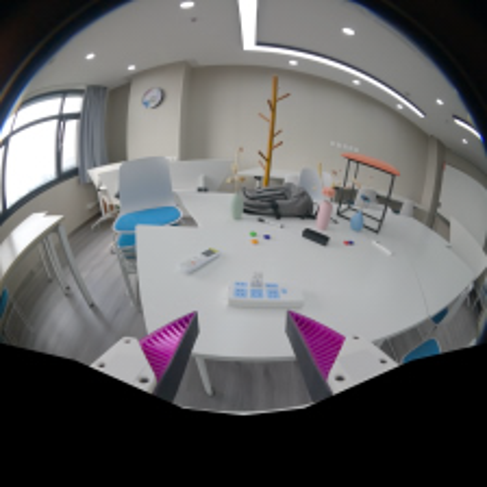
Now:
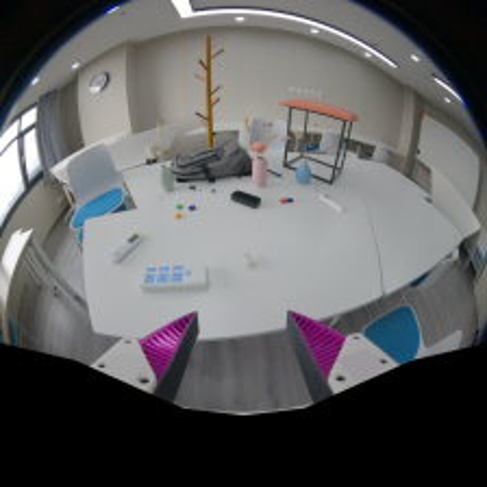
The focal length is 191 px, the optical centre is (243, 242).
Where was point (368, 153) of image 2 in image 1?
[396, 209]
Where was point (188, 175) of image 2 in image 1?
[256, 207]
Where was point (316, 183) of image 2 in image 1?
[366, 232]
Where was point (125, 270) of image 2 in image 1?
[200, 282]
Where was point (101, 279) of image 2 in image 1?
[166, 285]
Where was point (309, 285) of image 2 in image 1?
[382, 309]
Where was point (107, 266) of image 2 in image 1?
[175, 274]
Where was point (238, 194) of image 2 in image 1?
[309, 232]
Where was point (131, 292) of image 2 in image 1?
[212, 304]
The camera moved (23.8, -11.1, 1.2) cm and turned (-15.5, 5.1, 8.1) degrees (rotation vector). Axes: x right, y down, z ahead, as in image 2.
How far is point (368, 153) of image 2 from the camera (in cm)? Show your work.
Match in image 1: (396, 209)
Lens distortion: too large to triangulate
Depth by eye ≈ 280.0 cm
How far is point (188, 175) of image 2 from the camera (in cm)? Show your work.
Match in image 1: (256, 207)
Lens distortion: too large to triangulate
Depth by eye ≈ 98.4 cm
